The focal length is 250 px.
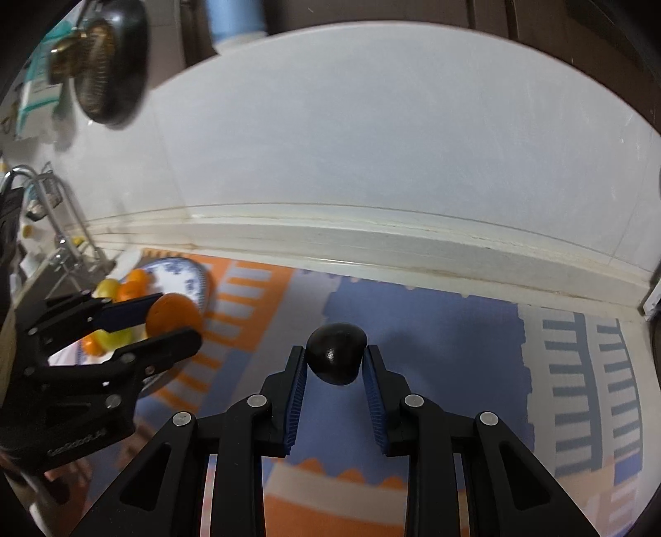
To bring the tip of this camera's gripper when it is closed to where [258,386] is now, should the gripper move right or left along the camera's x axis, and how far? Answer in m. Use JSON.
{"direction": "left", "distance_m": 0.061}

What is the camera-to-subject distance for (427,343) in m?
0.198

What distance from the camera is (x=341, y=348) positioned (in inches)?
4.46

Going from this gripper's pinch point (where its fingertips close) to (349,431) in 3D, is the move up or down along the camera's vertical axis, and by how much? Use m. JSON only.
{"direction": "down", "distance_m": 0.065}

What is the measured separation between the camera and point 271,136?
215 millimetres

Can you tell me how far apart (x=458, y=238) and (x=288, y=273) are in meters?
0.179

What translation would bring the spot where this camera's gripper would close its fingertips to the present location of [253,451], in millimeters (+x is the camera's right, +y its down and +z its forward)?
(-24, 10, -72)

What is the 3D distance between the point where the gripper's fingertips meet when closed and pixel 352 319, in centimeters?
9.6

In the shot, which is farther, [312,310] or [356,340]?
[312,310]

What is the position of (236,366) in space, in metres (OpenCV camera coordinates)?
(-0.083, 0.070, 0.196)

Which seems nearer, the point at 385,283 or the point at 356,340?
the point at 356,340

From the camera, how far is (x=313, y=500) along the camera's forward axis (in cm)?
11.8

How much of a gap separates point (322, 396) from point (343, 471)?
0.060 metres

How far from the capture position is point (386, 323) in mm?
217

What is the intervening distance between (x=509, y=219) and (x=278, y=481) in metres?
0.298

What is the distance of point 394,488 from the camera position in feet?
0.395

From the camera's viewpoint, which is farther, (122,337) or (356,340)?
(122,337)

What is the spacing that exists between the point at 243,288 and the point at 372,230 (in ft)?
0.484

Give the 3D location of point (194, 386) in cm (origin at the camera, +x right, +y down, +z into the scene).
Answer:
(-12.0, 8.8, 18.2)

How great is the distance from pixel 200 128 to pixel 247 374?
0.869 feet

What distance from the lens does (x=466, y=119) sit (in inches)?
6.15

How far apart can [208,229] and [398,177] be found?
25.0 cm

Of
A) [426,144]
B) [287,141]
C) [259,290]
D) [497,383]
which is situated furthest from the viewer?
[259,290]

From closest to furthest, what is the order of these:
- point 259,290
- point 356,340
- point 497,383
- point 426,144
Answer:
point 356,340 < point 497,383 < point 426,144 < point 259,290

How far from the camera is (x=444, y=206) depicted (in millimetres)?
221

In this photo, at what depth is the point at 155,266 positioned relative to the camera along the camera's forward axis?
29.8 cm

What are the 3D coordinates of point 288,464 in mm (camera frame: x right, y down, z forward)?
(-31, 121, 138)
